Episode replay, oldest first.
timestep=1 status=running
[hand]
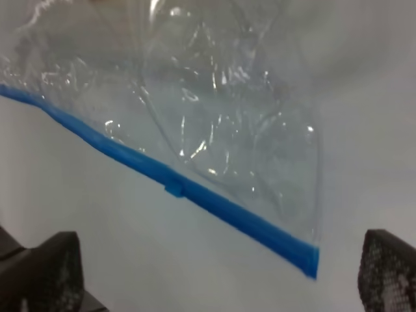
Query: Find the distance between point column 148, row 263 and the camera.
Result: ~13.2 inches
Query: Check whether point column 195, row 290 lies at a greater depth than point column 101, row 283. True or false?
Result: false
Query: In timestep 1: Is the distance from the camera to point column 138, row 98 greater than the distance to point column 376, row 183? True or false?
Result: true
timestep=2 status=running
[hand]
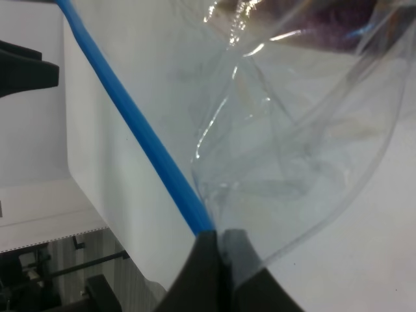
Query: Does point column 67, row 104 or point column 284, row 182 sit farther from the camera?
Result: point column 67, row 104
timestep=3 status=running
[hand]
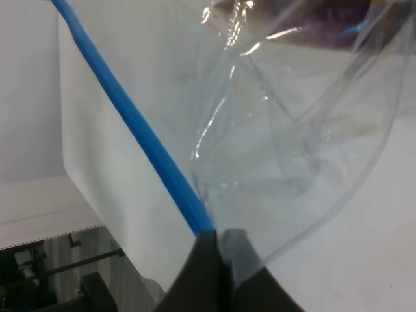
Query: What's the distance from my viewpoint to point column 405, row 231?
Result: ~9.7 inches
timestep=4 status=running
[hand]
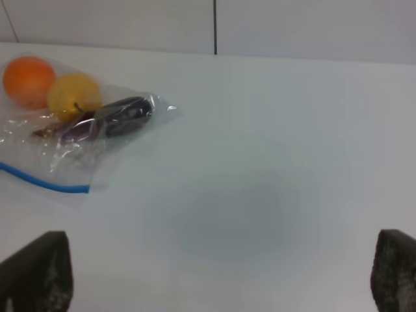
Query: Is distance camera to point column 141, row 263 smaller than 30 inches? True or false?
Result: true
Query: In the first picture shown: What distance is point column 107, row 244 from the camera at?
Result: ~14.5 inches
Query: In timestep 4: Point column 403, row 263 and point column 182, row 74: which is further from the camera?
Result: point column 182, row 74
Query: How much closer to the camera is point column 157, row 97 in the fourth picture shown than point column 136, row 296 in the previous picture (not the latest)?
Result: 65.3 inches
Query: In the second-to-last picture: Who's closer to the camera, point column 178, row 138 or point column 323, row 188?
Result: point column 323, row 188
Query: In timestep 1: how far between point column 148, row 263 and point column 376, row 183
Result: ~8.2 inches
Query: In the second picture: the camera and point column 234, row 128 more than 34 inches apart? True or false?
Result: false
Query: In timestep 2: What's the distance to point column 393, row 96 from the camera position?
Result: ~9.9 inches
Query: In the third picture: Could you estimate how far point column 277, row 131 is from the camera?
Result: ~12.7 inches
